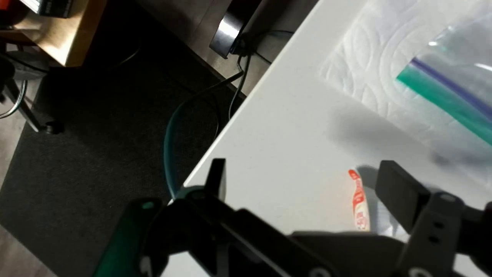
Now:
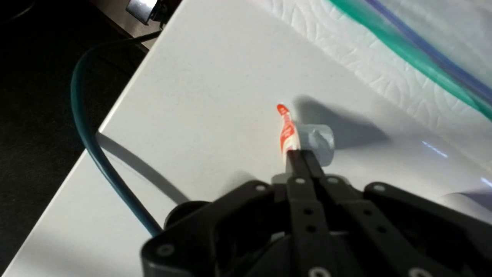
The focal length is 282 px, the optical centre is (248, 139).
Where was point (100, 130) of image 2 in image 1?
[184, 184]
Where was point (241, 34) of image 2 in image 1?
[312, 110]
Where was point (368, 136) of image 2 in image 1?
hidden
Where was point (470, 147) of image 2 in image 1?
out of view
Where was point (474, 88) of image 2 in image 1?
out of view
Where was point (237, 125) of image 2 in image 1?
[305, 190]
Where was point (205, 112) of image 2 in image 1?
[275, 176]
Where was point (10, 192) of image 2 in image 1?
[108, 199]
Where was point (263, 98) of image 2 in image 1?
[331, 167]
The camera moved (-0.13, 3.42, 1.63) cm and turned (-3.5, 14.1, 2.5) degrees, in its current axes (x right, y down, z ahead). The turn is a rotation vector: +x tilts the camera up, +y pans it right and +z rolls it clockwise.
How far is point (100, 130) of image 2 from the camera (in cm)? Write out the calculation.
In image 1: (184, 184)
Lens distortion: small
Without the rotation = (184, 184) rotated by (3.5, -14.1, -2.5) degrees = (108, 174)
Parallax in y = 174 - 130 = 44 px
Pixels from centre = 174 - 139 = 35 px
Depth = (focal length * move down - pixels from centre * move ahead) / parallax = (282 * 3.42 - 35 * 1.63) / 44 = (964.44 - 57.05) / 44 = 907.39 / 44 = 20.6 cm
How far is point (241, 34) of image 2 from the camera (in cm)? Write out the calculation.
In image 1: (312, 110)
Lens distortion: small
Without the rotation = (312, 110) rotated by (3.5, -14.1, -2.5) degrees = (240, 92)
Parallax in y = 92 - 34 = 58 px
Pixels from centre = 92 - 139 = -47 px
Depth = (focal length * move down - pixels from centre * move ahead) / parallax = (282 * 3.42 - (-47) * 1.63) / 58 = (964.44 - (-76.61)) / 58 = 1041.05 / 58 = 17.9 cm
